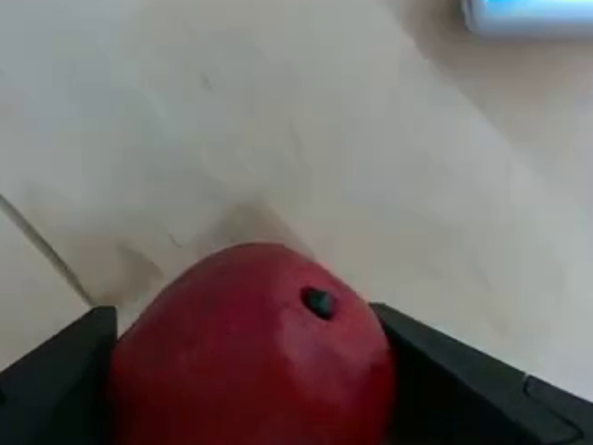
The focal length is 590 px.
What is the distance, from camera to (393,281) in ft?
0.42

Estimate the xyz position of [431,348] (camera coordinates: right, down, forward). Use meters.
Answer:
(0.019, 0.018, 0.089)

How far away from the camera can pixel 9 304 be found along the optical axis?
0.399 ft

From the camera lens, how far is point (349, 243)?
127 mm

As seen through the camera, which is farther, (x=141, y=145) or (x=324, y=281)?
(x=141, y=145)

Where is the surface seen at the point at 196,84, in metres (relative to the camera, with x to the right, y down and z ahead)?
(-0.021, -0.029, 0.122)

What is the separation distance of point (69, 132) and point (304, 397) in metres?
0.08

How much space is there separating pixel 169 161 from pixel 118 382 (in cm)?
5.3

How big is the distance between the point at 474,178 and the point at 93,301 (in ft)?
0.28

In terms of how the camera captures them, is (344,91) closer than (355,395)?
No

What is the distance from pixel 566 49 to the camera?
128 millimetres

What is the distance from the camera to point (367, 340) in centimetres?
8.8

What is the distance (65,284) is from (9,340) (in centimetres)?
1.9

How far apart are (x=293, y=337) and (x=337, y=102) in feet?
0.20

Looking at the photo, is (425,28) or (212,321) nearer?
(212,321)

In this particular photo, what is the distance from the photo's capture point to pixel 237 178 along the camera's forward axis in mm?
124

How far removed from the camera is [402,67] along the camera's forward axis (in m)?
0.12

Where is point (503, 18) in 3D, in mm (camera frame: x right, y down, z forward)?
(37, -37, 117)

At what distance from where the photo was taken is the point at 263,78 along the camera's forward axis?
0.404 ft

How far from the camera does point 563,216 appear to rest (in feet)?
0.43

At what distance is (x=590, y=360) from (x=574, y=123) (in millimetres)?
49
